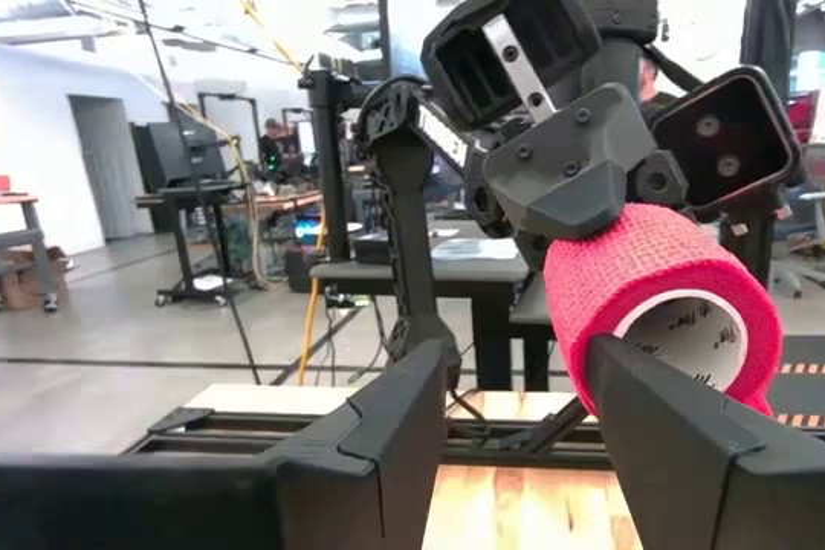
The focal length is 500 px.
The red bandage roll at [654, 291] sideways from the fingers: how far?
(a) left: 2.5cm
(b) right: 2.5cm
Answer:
b
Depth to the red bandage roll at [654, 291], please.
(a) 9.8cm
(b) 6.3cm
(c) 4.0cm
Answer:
a
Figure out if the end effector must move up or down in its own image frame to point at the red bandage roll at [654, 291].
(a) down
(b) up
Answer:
b
